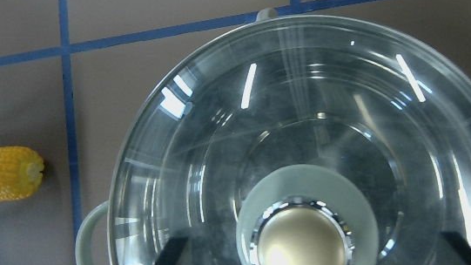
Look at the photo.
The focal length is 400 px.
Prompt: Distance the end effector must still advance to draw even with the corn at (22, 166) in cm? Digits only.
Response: 21.5

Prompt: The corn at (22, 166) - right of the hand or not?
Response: No.

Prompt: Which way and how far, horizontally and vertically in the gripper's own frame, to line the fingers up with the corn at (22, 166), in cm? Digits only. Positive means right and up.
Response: (-25.5, -2.9)

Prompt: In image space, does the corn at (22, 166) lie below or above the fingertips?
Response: Above.

